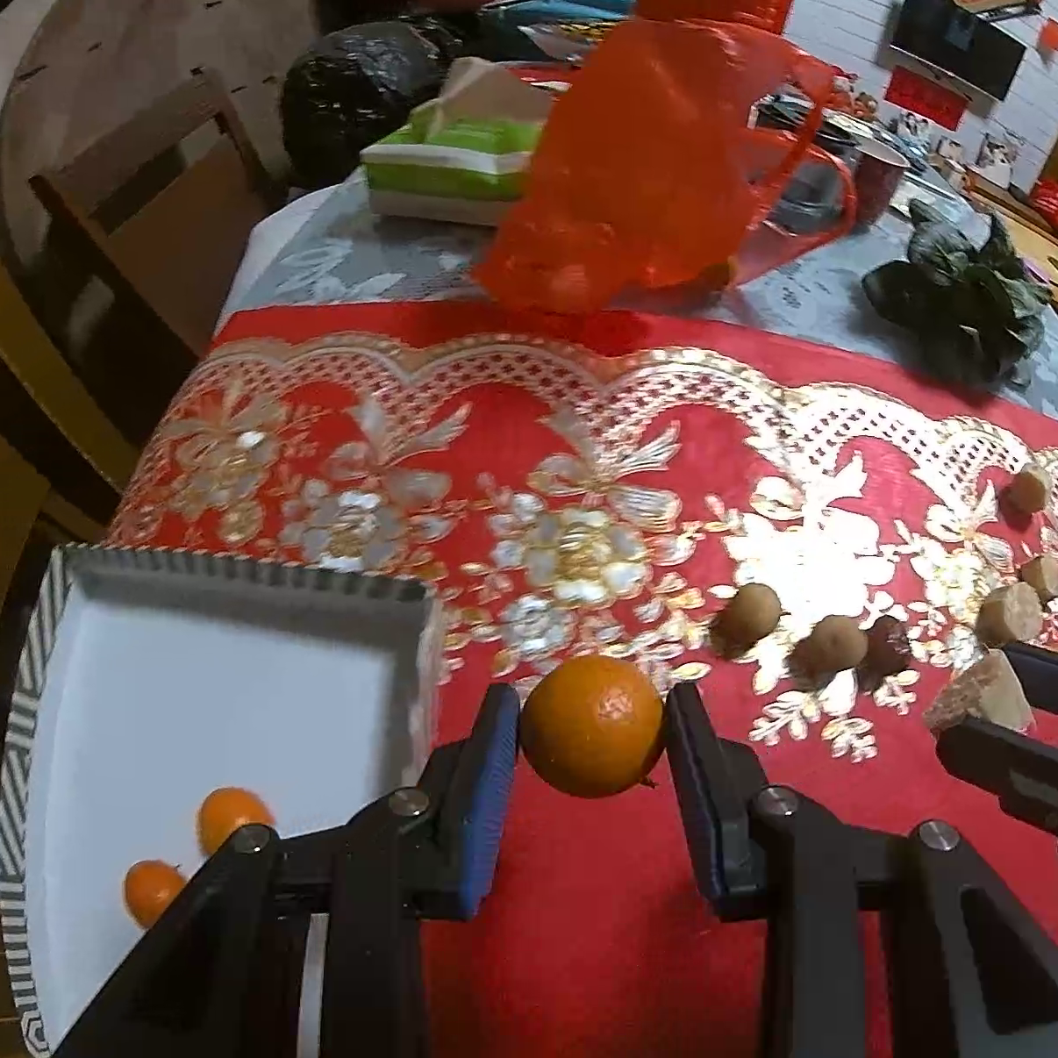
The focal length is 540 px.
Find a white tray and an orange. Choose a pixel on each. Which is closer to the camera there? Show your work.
White tray: pixel (171, 675), depth ≈ 18.7 cm
Orange: pixel (590, 722), depth ≈ 10.5 cm
Compare the depths: 10.5 < 18.7
Answer: orange
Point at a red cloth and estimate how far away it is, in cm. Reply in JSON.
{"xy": [683, 461], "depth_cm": 25.8}
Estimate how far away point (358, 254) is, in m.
0.334
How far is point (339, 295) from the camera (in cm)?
30.9
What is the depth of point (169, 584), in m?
0.196
